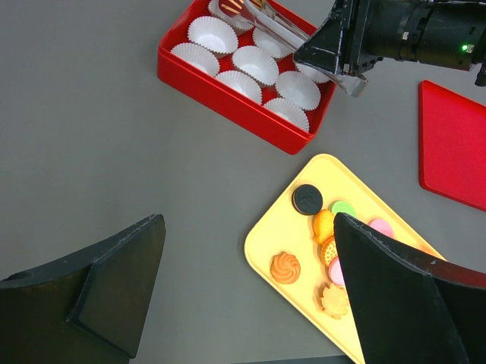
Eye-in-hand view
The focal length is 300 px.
For the fingertips to be even with the tray at [284, 230], the arm must advance 14 centimetres.
The off-center distance of the orange swirl from the gripper centerline is 5 centimetres to the right.
To be level with the paper cup at [296, 87], the gripper must still advance 35 centimetres.
The side of the gripper that the red box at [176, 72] is on is the left.
In the left-right direction, the paper cup at [296, 87] is displaced from the claw by 8 centimetres to the right.
Depth-wise, along the approach, the orange cookie at [324, 219] lies in front of the fingers by 15 centimetres.
Along the camera's viewing axis, the orange swirl is 39 centimetres out.
The orange cookie at [324, 219] lies to the gripper's right.
